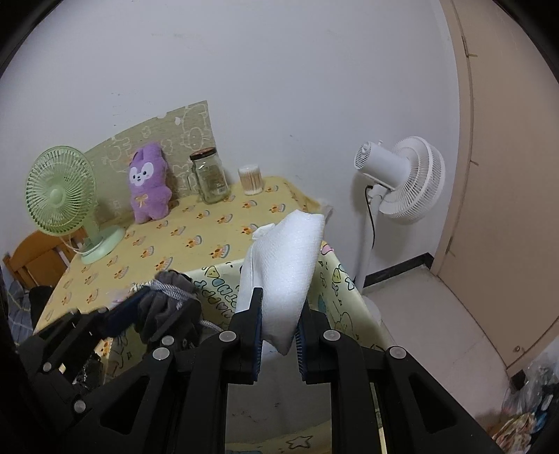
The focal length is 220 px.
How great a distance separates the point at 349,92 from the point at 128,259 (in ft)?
2.59

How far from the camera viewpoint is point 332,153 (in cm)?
66.8

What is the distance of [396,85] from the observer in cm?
53.9

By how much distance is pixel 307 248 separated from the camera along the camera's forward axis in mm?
102

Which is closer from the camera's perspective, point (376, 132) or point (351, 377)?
point (351, 377)

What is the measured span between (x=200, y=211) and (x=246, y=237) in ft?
0.68

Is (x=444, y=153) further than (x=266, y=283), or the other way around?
(x=444, y=153)

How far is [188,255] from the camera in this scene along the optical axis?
0.38 meters

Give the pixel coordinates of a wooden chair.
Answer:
[30, 260]

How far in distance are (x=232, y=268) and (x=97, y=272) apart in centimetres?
44.3

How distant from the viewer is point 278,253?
10.7 cm

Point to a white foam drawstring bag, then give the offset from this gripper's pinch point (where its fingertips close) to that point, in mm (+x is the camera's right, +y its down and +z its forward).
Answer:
(284, 265), offset (2, -25, -27)

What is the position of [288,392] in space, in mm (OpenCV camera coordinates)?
(10, 140, 164)

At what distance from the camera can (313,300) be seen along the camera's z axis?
21.7 centimetres

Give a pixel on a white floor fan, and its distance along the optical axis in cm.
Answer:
(398, 182), 54.9 cm

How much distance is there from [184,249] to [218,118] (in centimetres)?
40.1

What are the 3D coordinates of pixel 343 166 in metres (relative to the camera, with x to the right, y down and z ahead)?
(0.233, -0.260, 0.702)

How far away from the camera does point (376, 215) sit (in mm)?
644

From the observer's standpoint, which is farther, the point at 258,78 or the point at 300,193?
the point at 300,193

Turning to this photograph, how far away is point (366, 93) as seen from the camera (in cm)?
55.7
